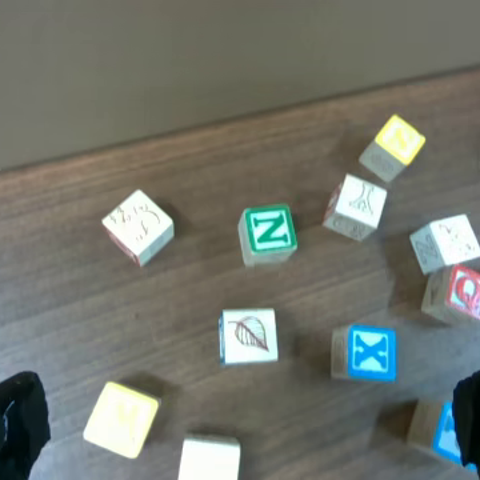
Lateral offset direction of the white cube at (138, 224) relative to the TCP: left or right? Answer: left
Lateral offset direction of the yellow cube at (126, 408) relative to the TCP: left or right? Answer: left
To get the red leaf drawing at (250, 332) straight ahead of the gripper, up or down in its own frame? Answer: down
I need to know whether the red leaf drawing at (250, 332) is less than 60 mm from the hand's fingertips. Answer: no
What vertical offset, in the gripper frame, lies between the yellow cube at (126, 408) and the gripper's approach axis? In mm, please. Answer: down: 105 mm
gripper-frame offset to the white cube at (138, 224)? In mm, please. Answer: left: 70 mm, down: 32 mm, forward: 163 mm
